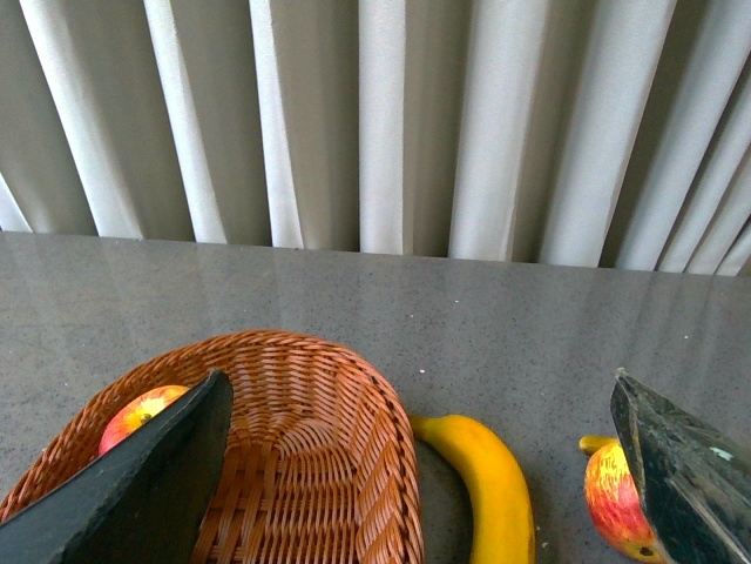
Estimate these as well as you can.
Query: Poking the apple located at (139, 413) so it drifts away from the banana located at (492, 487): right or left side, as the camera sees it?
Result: right
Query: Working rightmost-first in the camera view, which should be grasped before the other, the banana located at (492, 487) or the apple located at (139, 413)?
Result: the banana
